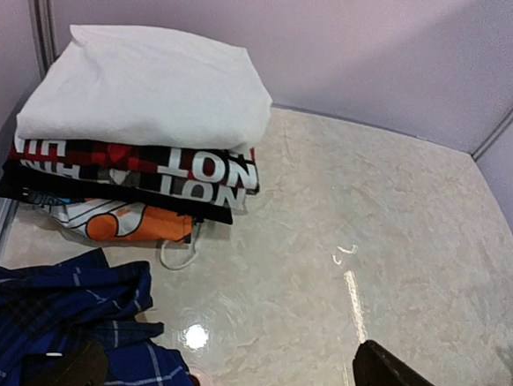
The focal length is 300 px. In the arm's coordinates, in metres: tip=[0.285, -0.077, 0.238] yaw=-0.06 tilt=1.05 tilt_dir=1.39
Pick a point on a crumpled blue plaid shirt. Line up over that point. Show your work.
Crumpled blue plaid shirt: pixel (33, 321)
Spot straight below the gripper: (188, 377)
Gap right in the picture ≈ -0.123 m
Gap up in the picture ≈ 0.022 m
Picture right, in the arm's axes = (cos(yaw), sin(yaw)) = (cos(-0.06), sin(-0.06)) = (0.998, -0.060)
Picture up, in the arm's axes = (-sin(yaw), cos(yaw)) = (0.060, 0.998)
Move = gap right × picture right + gap up × picture up = -0.123 × (0.998, -0.060) + 0.022 × (0.060, 0.998) = (-0.121, 0.029) m
Goal = tip + move = (0.285, -0.077) + (-0.121, 0.029) = (0.164, -0.048) m
Length of the move = √((-0.121)² + 0.029²) = 0.124 m
Already lined up (within 0.02 m)? 0.124 ≥ 0.02, so no
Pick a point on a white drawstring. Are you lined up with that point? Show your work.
White drawstring: pixel (180, 256)
Spot straight below the gripper: (188, 377)
Gap right in the picture ≈ -0.010 m
Gap up in the picture ≈ 0.148 m
Picture right, in the arm's axes = (cos(yaw), sin(yaw)) = (cos(-0.06), sin(-0.06)) = (0.998, -0.060)
Picture up, in the arm's axes = (-sin(yaw), cos(yaw)) = (0.060, 0.998)
Move = gap right × picture right + gap up × picture up = -0.010 × (0.998, -0.060) + 0.148 × (0.060, 0.998) = (-0.001, 0.148) m
Goal = tip + move = (0.285, -0.077) + (-0.001, 0.148) = (0.284, 0.071) m
Length of the move = √((-0.001)² + 0.148²) = 0.148 m
Lined up (within 0.02 m)? 0.148 ≥ 0.02, so no
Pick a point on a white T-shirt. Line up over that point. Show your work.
White T-shirt: pixel (146, 88)
Spot straight below the gripper: (188, 377)
Gap right in the picture ≈ -0.070 m
Gap up in the picture ≈ 0.241 m
Picture right, in the arm's axes = (cos(yaw), sin(yaw)) = (cos(-0.06), sin(-0.06)) = (0.998, -0.060)
Picture up, in the arm's axes = (-sin(yaw), cos(yaw)) = (0.060, 0.998)
Move = gap right × picture right + gap up × picture up = -0.070 × (0.998, -0.060) + 0.241 × (0.060, 0.998) = (-0.055, 0.245) m
Goal = tip + move = (0.285, -0.077) + (-0.055, 0.245) = (0.230, 0.168) m
Length of the move = √((-0.055)² + 0.245²) = 0.251 m
Already lined up (within 0.02 m)? 0.251 ≥ 0.02, so no
